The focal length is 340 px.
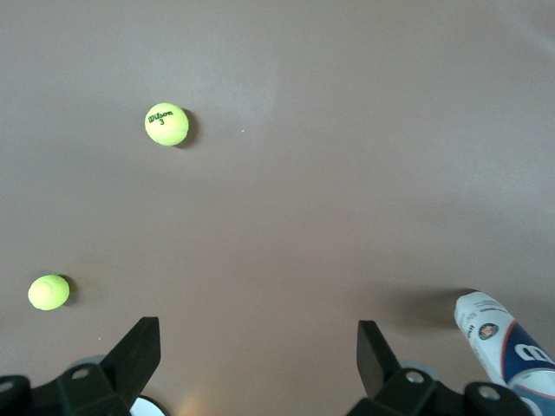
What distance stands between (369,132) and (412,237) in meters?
0.190

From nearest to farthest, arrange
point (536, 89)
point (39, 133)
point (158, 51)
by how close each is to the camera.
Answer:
point (536, 89), point (158, 51), point (39, 133)

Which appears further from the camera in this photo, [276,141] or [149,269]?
[149,269]

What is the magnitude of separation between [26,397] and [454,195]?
1.874ft

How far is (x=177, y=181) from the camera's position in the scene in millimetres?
608

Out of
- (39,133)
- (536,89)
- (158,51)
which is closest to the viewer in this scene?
(536,89)

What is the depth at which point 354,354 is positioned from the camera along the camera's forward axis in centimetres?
61.7

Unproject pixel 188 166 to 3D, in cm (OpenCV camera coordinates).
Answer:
(-16.3, -8.0, 59.9)

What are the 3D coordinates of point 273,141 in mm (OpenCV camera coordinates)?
(-11, -118, 567)

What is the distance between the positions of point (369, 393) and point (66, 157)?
689mm

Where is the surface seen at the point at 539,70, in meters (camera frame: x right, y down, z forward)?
(0.379, -0.206, 0.487)

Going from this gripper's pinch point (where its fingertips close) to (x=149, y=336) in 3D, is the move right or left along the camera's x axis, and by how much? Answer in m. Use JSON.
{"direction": "left", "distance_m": 0.045}

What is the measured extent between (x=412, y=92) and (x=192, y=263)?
1.577 ft

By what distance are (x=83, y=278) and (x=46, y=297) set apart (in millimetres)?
70

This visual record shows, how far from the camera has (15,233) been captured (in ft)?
2.245

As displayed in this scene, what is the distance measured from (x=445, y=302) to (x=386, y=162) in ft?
0.863

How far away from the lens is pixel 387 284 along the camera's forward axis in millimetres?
583

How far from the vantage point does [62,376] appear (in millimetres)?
102

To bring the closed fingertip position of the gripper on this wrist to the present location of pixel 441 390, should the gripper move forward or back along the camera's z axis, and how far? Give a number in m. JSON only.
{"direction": "back", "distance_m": 0.060}

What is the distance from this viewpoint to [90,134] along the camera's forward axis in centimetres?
61.7

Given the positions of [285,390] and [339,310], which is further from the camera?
[285,390]

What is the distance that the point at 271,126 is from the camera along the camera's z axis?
56.3 cm

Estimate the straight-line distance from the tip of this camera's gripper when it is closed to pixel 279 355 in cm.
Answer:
52.3

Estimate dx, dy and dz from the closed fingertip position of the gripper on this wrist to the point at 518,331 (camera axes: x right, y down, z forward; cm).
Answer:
(31.7, 9.2, 26.4)

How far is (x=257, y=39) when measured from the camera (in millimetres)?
540

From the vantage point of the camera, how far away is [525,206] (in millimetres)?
525
